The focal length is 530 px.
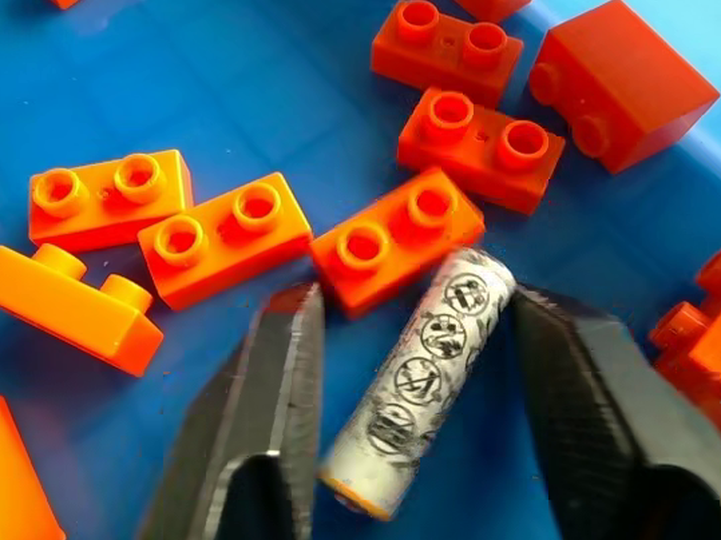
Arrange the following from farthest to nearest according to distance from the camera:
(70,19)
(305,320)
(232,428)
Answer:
(70,19) → (305,320) → (232,428)

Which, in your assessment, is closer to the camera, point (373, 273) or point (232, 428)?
point (232, 428)

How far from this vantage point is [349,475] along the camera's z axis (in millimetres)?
81

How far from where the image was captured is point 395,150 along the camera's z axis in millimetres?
122

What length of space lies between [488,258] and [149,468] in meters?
0.073

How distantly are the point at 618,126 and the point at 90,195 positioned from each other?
0.108 m

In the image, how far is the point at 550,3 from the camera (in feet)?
0.460

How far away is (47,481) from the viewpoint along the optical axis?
0.300 ft

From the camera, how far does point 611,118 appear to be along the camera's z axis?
0.110m

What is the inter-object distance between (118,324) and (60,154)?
61 millimetres

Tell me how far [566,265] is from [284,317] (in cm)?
5.9

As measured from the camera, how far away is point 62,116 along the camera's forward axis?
0.414 ft

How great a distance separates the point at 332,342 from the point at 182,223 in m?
0.037

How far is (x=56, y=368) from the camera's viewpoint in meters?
0.100

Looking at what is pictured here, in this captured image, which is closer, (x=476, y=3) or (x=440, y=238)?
(x=440, y=238)

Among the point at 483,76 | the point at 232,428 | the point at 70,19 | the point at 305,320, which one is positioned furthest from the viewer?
the point at 70,19

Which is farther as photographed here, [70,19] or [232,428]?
[70,19]

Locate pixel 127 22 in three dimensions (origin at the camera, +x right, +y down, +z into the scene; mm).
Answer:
(-63, -68, 139)

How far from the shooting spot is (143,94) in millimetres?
129

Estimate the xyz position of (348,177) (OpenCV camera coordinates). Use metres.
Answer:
(-0.003, -0.021, 0.119)

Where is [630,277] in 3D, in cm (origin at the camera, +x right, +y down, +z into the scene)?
(5.4, 0.1, 10.9)

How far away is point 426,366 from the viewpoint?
3.46 inches

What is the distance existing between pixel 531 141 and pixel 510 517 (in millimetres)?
70
